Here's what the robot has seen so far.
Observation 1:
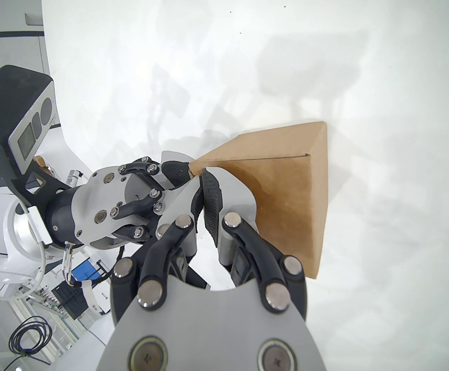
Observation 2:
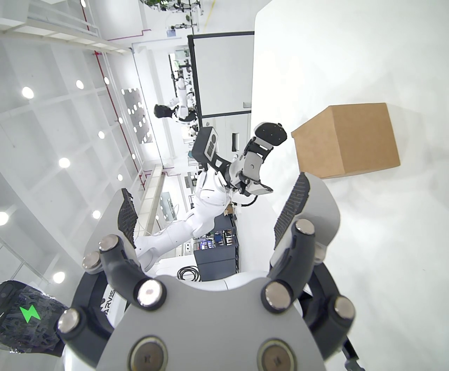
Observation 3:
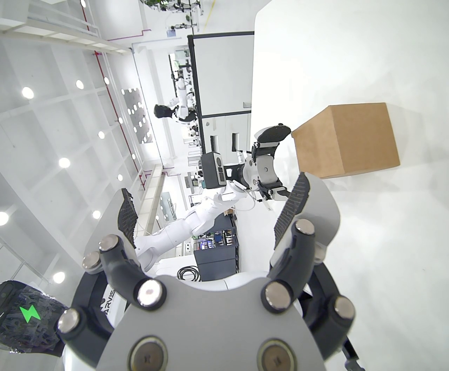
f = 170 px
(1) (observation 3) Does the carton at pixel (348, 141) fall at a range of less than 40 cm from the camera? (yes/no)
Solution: yes
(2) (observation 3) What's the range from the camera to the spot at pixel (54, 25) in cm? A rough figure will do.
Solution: around 289 cm
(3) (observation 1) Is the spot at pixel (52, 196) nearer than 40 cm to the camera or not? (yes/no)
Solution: yes
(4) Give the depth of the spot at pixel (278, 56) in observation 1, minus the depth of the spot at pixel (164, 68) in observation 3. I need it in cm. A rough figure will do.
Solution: -508 cm
